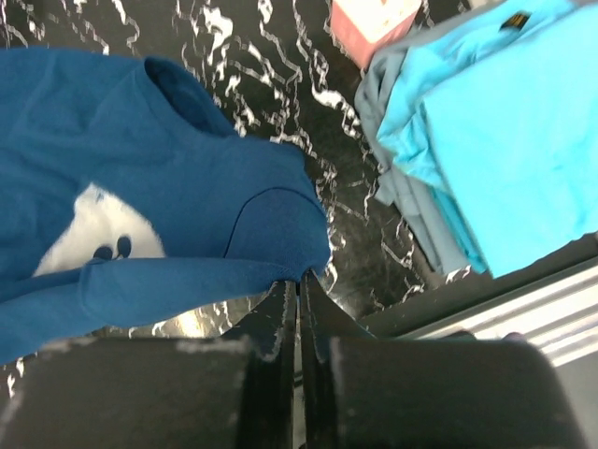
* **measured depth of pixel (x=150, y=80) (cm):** 35.3
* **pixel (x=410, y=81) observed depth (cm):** 32.6
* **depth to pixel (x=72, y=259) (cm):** 38.4
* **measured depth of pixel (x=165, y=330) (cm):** 39.6
